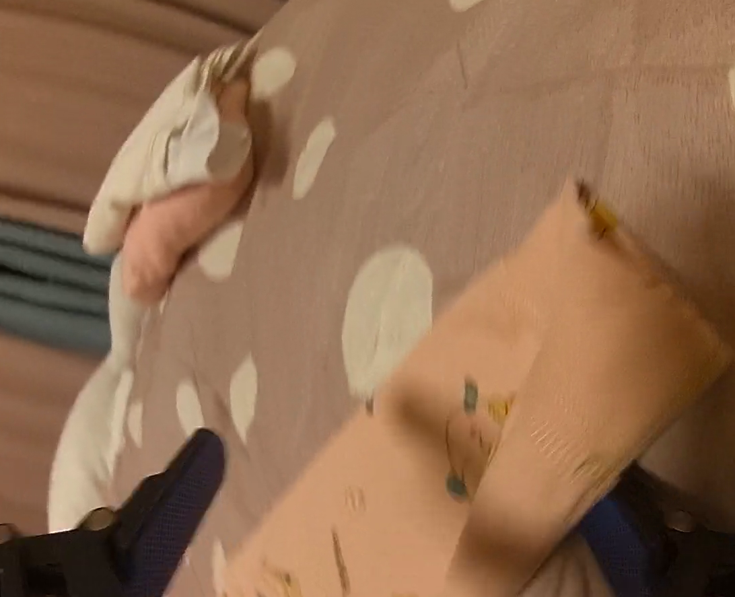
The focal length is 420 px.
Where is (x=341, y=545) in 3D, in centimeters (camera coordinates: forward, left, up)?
(14.7, 1.2, -9.9)

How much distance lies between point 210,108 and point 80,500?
79.5cm

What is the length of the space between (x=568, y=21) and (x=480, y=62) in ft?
0.148

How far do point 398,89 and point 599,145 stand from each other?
0.132 meters

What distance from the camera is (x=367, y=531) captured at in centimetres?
13.5

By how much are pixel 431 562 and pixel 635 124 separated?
0.463 feet

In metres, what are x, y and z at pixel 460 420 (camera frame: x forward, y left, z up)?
(0.114, -0.027, -0.035)

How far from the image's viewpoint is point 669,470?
6.8 centimetres

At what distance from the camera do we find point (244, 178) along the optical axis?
1.244ft

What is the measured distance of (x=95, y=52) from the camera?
86.1 centimetres

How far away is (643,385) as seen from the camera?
0.060m

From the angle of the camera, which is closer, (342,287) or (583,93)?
(583,93)

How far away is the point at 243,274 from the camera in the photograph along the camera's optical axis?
36.6cm

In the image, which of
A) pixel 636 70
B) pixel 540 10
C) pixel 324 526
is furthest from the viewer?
pixel 324 526

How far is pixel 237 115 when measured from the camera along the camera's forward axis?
36.3cm

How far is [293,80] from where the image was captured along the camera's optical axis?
0.374 meters

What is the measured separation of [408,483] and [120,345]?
0.907 meters

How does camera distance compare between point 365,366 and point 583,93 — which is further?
point 365,366

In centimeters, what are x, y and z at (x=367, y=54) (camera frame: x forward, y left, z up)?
(26.0, 0.2, 17.4)

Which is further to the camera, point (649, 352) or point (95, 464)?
point (95, 464)

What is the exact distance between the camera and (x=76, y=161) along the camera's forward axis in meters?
0.948

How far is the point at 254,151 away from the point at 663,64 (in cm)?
36.9

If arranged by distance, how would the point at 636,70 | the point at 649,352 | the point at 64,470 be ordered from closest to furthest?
the point at 649,352 < the point at 636,70 < the point at 64,470
